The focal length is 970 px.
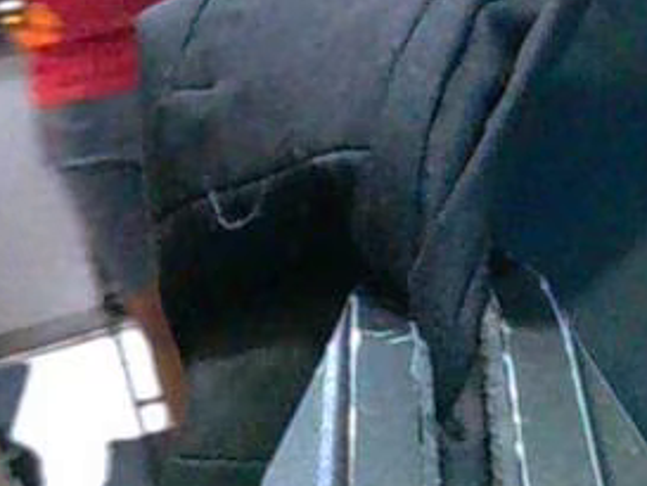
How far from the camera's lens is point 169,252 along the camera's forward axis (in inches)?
4.86

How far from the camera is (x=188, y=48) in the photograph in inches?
5.32

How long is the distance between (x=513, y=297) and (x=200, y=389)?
0.142 ft

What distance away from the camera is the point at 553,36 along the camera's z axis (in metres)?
0.09

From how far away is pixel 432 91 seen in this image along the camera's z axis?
94 mm

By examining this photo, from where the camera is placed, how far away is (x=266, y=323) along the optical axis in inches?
4.44

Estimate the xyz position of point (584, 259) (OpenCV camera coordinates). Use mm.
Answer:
(29, 2, 107)

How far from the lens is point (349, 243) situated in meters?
0.10

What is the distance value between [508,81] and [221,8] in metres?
0.06

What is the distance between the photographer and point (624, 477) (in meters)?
0.07

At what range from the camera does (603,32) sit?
10.5cm

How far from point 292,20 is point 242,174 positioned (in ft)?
0.07

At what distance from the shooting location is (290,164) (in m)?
0.10

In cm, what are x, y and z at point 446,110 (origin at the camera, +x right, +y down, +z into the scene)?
(1.2, -1.3, 9.3)

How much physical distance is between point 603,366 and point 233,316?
0.140 feet

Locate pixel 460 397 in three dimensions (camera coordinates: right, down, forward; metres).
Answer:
(0.012, 0.013, 0.085)
